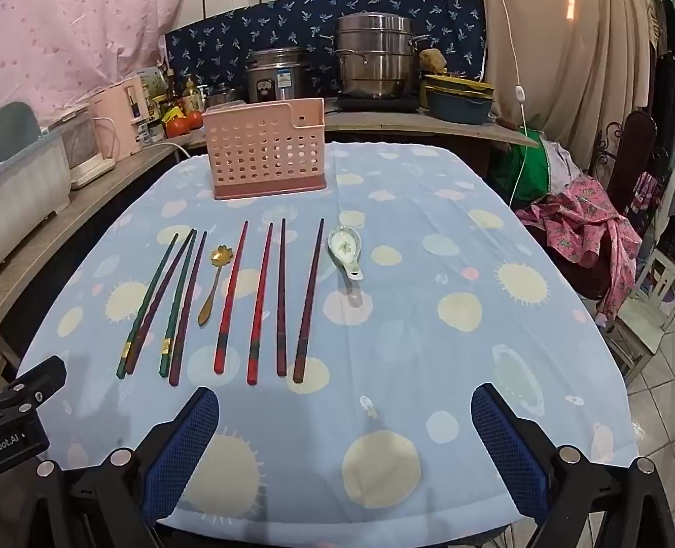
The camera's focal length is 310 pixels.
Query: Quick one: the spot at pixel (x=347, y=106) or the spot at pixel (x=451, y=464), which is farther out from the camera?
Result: the spot at pixel (x=347, y=106)
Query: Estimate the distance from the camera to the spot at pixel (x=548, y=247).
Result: 84.7cm
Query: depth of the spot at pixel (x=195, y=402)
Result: 9.3cm
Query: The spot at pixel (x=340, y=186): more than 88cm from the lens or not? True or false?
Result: false
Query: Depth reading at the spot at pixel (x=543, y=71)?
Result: 91.4cm
